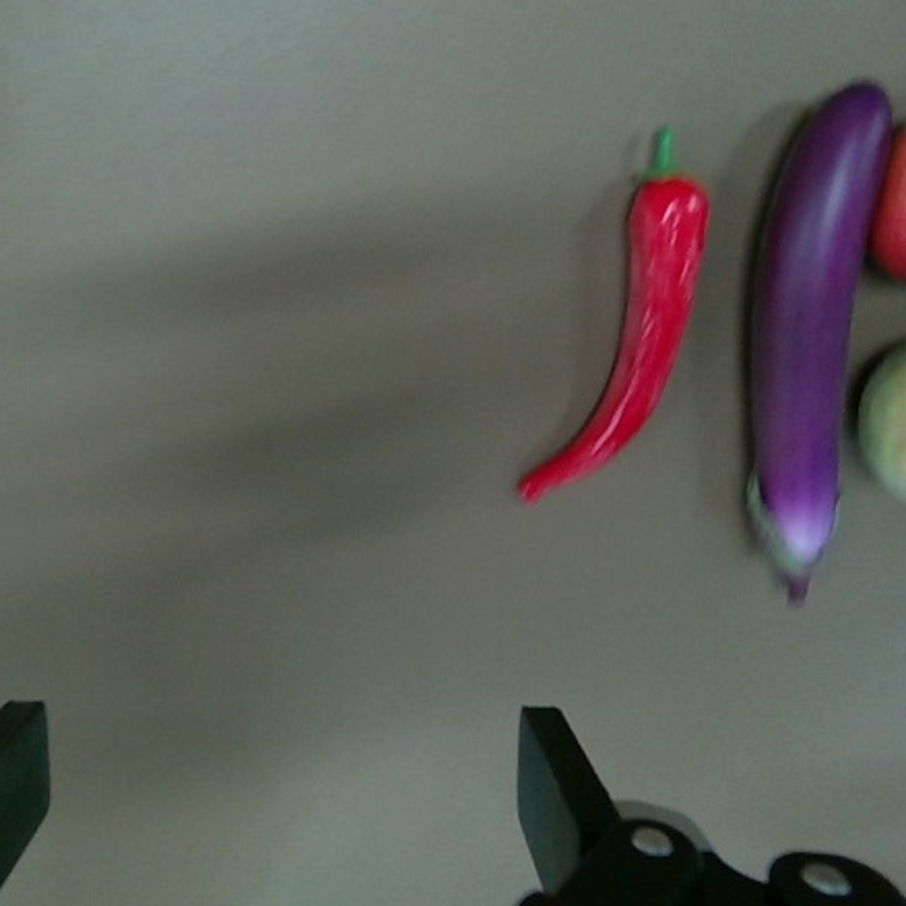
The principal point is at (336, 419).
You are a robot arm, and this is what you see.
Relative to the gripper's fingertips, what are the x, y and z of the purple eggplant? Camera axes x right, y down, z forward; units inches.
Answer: (8.1, -6.0, 5.9)
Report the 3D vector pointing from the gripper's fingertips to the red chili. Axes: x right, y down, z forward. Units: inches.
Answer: (5.8, -5.7, 6.4)
